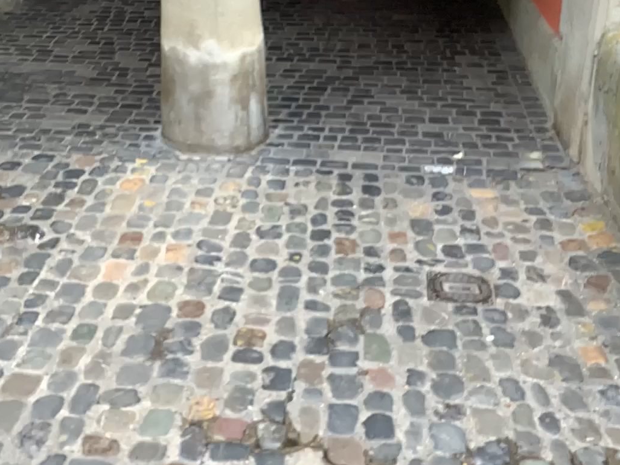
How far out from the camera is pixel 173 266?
3133mm

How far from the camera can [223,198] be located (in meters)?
3.60

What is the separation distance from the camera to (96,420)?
2416 millimetres

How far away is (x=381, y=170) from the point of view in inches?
152

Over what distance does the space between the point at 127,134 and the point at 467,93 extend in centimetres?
161

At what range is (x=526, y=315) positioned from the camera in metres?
2.95

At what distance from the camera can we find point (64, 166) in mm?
3797

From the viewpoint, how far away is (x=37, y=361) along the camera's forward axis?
2.63 meters

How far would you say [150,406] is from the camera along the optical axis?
2.48 metres

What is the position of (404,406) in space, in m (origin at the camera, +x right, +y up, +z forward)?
(0.24, -0.45, 2.53)

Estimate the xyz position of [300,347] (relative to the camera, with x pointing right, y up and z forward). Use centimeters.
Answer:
(-3, -32, 275)

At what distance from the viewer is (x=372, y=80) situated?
473cm

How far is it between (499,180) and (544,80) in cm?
86

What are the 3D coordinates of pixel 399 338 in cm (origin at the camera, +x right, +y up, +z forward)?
(26, -30, 282)
